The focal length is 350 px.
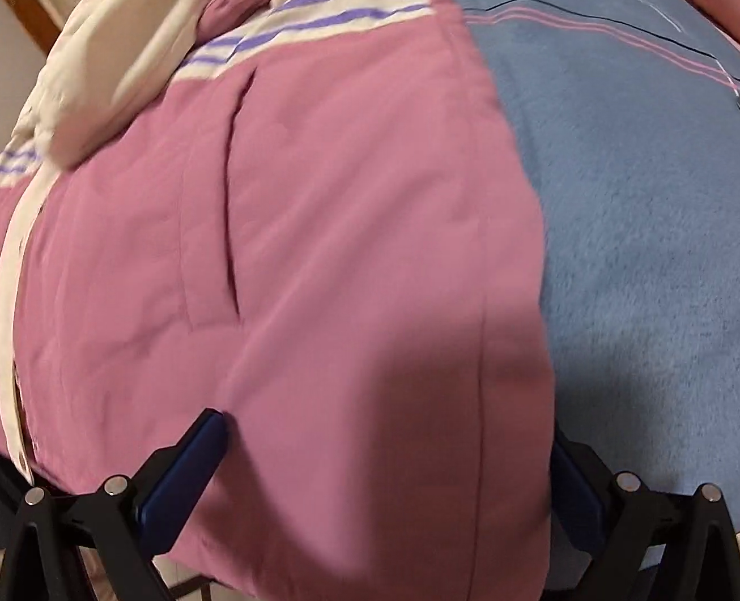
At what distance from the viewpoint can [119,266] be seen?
133 millimetres

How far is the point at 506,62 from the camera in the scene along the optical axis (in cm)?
14.5

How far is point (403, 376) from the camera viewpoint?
0.092m

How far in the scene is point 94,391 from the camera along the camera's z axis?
0.122m

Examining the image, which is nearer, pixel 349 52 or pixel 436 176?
pixel 436 176

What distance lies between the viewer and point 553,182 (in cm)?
11.2

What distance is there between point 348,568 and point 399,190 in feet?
0.381

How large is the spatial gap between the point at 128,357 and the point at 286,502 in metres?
0.091

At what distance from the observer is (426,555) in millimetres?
76

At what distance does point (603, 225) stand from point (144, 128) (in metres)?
0.237

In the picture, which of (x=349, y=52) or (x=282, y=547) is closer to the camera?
(x=282, y=547)

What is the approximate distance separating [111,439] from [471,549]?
0.150 metres

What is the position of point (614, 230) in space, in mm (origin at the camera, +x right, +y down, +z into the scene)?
(87, -26, 101)

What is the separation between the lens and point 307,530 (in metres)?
0.088

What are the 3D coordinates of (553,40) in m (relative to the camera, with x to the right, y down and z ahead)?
(0.115, -0.167, 0.153)

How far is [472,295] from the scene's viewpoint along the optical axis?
0.092 m

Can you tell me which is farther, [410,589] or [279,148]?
[279,148]
